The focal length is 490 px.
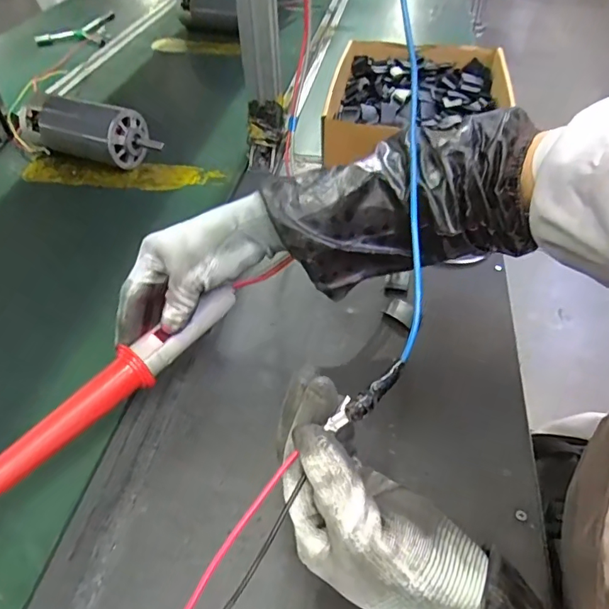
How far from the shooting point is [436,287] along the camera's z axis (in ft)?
1.679

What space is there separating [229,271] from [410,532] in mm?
228

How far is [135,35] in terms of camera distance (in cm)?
113.3

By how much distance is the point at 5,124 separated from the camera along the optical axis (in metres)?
0.768

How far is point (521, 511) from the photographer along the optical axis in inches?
14.18

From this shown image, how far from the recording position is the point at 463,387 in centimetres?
44.3

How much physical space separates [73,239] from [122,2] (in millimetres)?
1058

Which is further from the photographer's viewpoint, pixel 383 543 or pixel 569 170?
pixel 569 170

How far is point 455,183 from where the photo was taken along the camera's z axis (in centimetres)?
36.3

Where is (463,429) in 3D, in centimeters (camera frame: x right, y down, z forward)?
(13.6, 10.7, 41.6)

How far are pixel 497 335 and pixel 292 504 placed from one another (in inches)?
11.78

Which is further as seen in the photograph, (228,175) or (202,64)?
(202,64)

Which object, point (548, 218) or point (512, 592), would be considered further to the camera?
point (548, 218)

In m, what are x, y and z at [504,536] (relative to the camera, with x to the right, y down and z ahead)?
(0.144, 0.167, 0.350)

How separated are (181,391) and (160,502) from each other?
98 mm

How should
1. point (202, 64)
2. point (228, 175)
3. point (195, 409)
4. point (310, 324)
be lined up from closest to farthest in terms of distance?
point (195, 409), point (310, 324), point (228, 175), point (202, 64)

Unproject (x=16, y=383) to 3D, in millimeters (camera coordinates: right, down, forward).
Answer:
(-273, 75, 461)

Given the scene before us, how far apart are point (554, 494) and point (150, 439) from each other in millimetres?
328

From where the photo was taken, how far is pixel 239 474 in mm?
384

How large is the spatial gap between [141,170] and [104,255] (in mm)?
191

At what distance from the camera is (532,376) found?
1.377 m

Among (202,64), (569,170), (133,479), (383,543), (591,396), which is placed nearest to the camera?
(383,543)

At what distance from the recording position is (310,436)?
249 mm
